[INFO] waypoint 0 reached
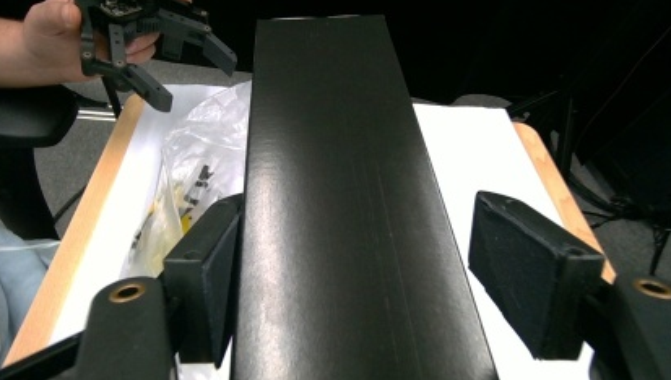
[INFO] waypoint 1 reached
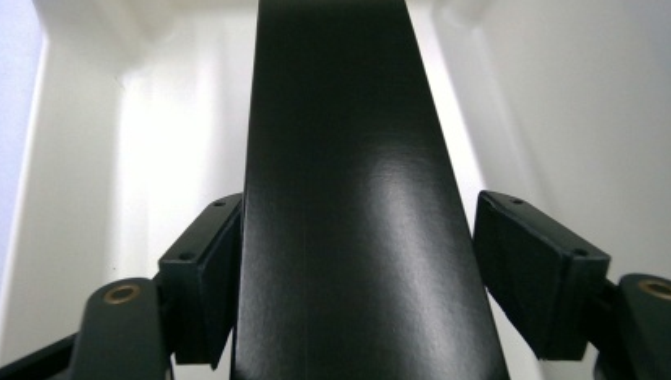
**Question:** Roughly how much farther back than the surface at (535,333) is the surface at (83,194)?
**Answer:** approximately 5.9 centimeters

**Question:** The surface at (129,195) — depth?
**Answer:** approximately 14.3 centimeters

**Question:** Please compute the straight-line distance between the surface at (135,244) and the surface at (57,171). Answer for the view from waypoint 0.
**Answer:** approximately 114.3 centimeters

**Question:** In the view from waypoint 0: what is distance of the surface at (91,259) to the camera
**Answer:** approximately 31.2 centimeters

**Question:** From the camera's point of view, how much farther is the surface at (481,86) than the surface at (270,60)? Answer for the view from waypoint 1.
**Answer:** approximately 9.6 centimeters

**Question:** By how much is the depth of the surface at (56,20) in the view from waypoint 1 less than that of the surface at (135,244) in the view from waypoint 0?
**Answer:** 14.7 centimeters

